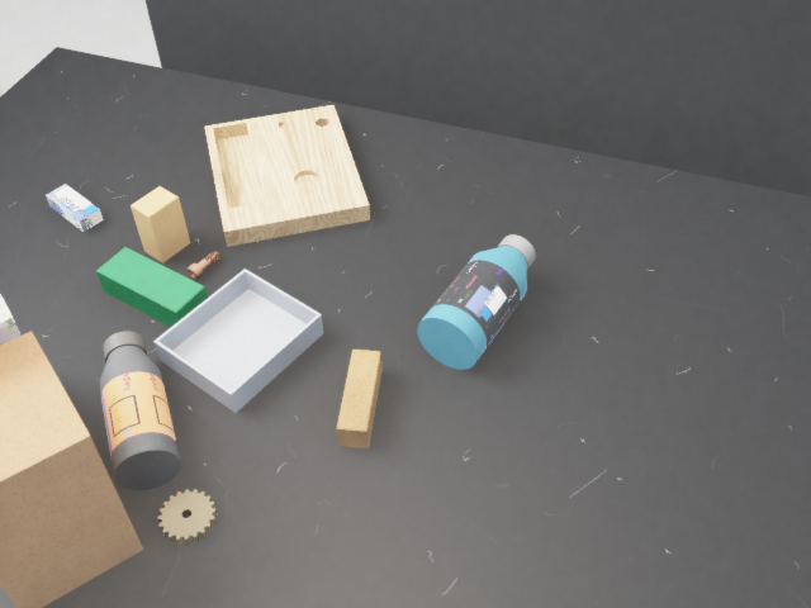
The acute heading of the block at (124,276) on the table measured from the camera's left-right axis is 33 degrees.
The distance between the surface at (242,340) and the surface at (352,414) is 5.0 inches.
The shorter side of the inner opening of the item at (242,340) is 3.1 inches.
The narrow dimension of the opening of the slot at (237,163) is 1.3 inches.
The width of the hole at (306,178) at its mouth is 0.9 inches.
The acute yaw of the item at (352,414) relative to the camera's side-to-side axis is 83 degrees.
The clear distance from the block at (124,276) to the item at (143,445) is 1.3 inches.
